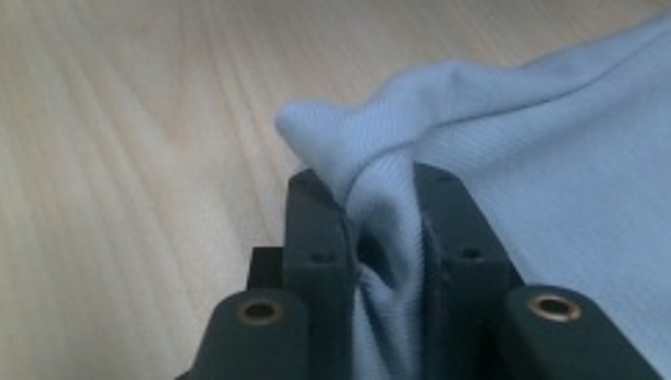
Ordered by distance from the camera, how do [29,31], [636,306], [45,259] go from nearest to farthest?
[636,306] < [45,259] < [29,31]

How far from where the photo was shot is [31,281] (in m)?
0.111

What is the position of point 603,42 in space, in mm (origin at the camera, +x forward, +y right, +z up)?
(132, 58, 32)

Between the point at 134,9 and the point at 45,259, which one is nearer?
the point at 45,259

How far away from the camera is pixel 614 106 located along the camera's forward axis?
0.382 feet

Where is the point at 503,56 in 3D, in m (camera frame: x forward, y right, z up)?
(0.142, 0.039, 0.031)

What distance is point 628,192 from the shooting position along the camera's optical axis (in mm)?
101

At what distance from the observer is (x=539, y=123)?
114mm

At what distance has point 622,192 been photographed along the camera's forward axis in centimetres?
10.1

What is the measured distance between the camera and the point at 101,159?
12.4 centimetres

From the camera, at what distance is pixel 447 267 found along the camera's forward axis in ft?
0.242

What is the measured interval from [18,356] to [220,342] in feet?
0.198

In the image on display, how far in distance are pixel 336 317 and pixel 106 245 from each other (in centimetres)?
6.0

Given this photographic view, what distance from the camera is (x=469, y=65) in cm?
12.2

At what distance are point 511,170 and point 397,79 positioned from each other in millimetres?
28

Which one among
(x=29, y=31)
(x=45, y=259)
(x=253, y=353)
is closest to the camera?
(x=253, y=353)

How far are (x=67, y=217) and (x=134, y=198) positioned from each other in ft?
0.044

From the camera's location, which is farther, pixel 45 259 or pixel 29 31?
pixel 29 31

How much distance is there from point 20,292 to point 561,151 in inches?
4.02

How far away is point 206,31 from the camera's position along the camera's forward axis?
5.63 inches

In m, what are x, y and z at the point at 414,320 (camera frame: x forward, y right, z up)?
(0.081, 0.011, -0.017)

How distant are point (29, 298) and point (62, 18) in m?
0.072
